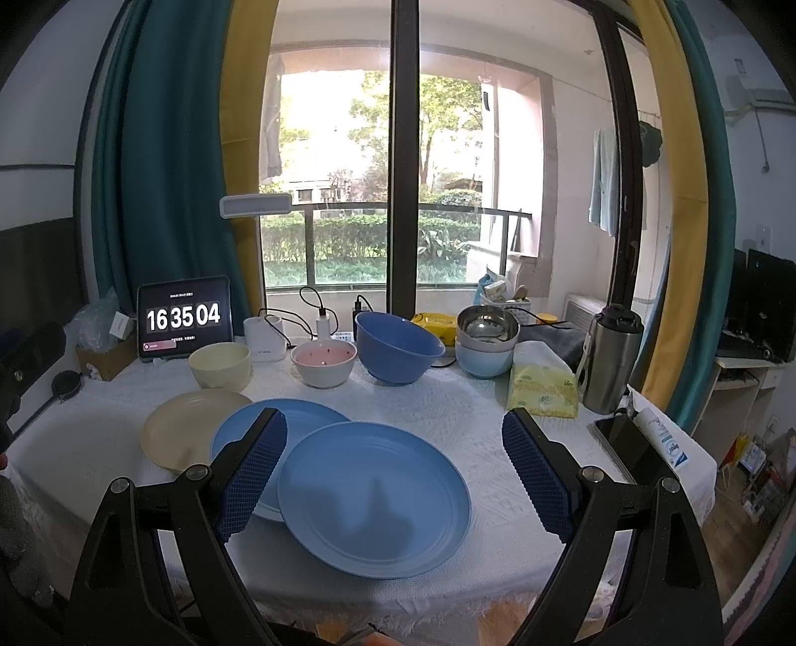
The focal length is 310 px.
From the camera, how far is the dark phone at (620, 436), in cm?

It's 34 cm away.

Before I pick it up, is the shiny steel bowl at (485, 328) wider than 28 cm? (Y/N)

N

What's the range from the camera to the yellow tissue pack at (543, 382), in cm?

Roughly 43 cm.

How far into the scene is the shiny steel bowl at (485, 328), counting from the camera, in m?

The shiny steel bowl at (485, 328) sits about 0.56 m away.

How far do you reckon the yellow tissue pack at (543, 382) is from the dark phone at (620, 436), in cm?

About 16 cm.

